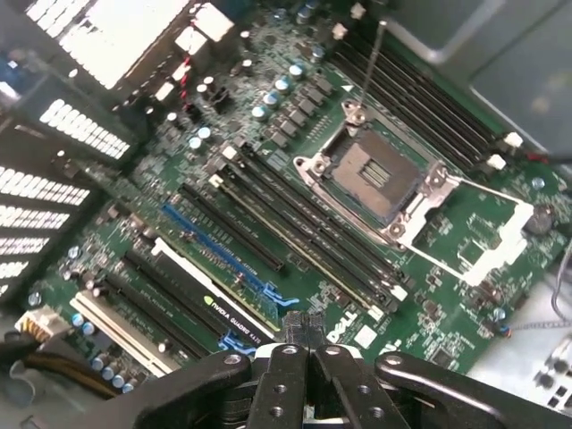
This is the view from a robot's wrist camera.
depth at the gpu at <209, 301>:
0.179 m
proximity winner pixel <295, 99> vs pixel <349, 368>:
pixel <349, 368>
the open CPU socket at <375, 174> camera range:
0.254 m
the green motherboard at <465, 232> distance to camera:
0.256 m
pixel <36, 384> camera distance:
0.198 m
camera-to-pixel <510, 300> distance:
0.254 m
